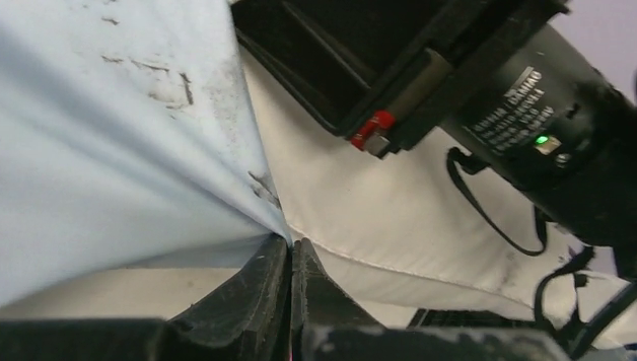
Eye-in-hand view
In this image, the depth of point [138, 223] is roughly 13.1 cm.
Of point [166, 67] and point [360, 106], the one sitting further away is point [360, 106].
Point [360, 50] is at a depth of 15.8 cm.
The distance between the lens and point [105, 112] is 12.4 cm.
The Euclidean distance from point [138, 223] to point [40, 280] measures 3.1 cm.
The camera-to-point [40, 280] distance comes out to 12.2 cm.
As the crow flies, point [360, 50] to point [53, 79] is 9.8 cm.
